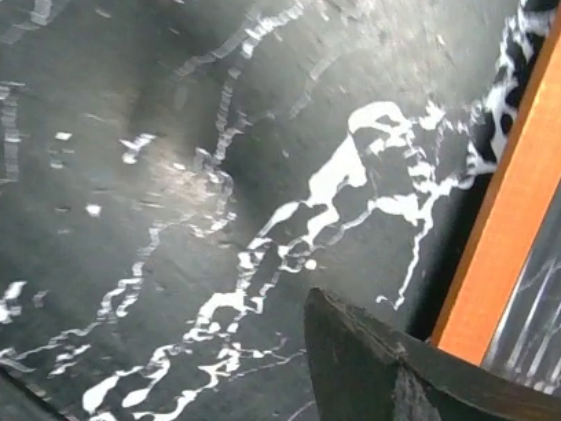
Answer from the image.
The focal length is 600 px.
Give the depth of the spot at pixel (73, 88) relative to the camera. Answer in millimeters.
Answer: The depth is 237 mm.
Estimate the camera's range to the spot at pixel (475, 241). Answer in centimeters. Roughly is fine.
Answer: Depth: 25 cm.
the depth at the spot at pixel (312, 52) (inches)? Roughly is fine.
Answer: About 9 in.
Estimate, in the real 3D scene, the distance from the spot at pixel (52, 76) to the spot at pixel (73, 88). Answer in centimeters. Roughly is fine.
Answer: Best guess: 1 cm.
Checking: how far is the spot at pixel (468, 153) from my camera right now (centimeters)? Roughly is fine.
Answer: I'd estimate 26 cm.
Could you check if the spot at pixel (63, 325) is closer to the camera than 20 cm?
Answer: No.
